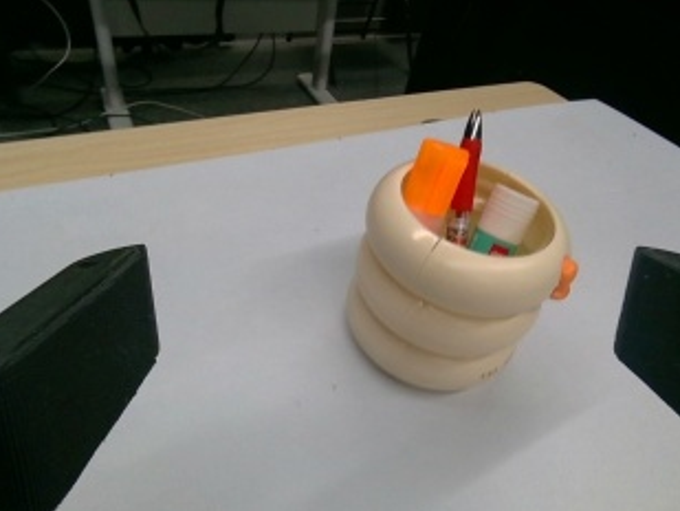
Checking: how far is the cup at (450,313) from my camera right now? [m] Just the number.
0.223

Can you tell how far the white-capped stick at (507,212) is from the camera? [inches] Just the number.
9.7

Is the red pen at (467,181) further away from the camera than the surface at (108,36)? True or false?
False.

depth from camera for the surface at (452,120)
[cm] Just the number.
50.8

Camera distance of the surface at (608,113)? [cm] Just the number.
59.0

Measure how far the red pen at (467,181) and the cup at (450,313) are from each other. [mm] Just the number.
72

